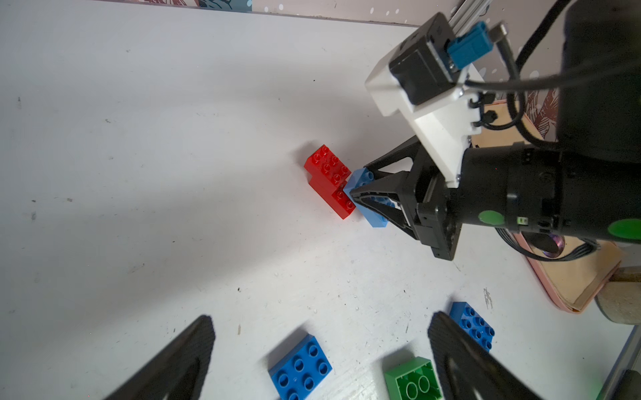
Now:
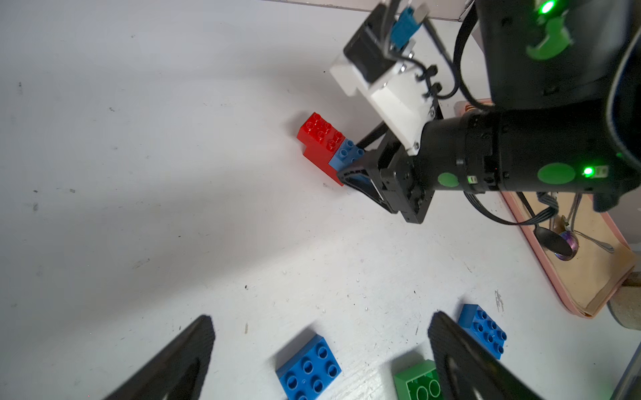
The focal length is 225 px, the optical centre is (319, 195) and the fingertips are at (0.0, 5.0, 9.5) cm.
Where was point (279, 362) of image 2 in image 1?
[271, 361]
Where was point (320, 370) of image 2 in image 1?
[311, 368]
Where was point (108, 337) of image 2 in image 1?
[104, 340]
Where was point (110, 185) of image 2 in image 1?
[105, 193]
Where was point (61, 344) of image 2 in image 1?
[58, 348]
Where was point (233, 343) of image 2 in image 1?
[226, 344]
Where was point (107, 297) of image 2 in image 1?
[102, 301]
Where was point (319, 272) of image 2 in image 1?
[310, 273]
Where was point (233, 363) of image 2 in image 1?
[226, 364]
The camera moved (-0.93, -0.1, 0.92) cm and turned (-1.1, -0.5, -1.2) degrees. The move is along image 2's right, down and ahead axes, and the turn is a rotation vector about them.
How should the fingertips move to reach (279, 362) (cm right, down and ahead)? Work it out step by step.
Match in image 1: (271, 361)
Lens distortion: small
Without the rotation = (271, 361) rotated by (1.1, 0.5, 1.2) degrees = (270, 353)
Parallax in x = 270 − 279 = -9 px, too small to triangulate
Depth ≈ 20.5 cm
Right of the camera ≈ -3.6 cm
Down from the camera ≈ 14.2 cm
Offset = (right, down, depth) − fingertips = (-3.6, 14.2, 20.5) − (0.0, 5.0, 9.5) = (-3.6, 9.2, 11.0) cm
Is that point where the fingertips would close? no
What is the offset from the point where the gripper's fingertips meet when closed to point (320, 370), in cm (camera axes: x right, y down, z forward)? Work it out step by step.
Match in image 1: (311, 368)
Lens distortion: small
Without the rotation = (311, 368) rotated by (1.1, 0.5, 1.2) degrees = (310, 361)
Parallax in x = 310 − 320 = -10 px
Pixels from centre = 310 − 319 = -9 px
Depth = (focal length × move right − pixels from centre × move ahead) ÷ parallax = (225 × (-0.93) − (-9) × 0.92) ÷ (-10) = (-209.25 − (-8.28)) ÷ (-10) = -200.97 ÷ (-10) = 20.1 cm
Right of the camera ≈ 0.1 cm
Down from the camera ≈ 14.7 cm
Offset = (right, down, depth) − fingertips = (0.1, 14.7, 20.1) − (0.0, 5.0, 9.5) = (0.1, 9.7, 10.6) cm
Is that point where the fingertips would close? no
